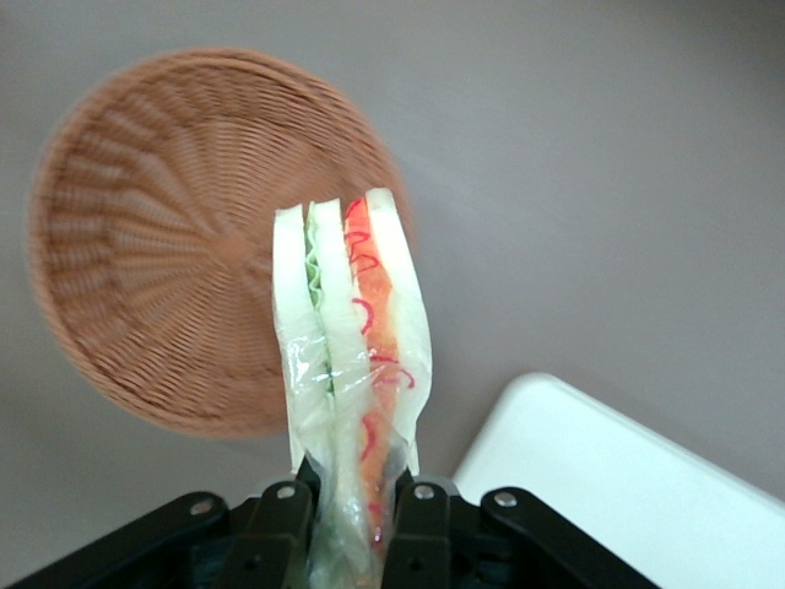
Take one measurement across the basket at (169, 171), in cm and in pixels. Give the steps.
Real size ≈ 29.1 cm
Edges: (101, 392), (300, 70)
Size in pixels = √((300 − 101)² + (392 − 70)²) = 379 px
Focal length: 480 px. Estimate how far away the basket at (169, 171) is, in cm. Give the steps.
Depth = focal length × real size ÷ size in pixels = 480 × 29.1 ÷ 379 = 36.9 cm
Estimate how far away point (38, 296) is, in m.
0.364
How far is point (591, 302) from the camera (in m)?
0.417
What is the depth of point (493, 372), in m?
0.424
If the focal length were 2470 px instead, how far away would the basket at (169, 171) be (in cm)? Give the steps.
Depth = focal length × real size ÷ size in pixels = 2470 × 29.1 ÷ 379 = 189.6 cm
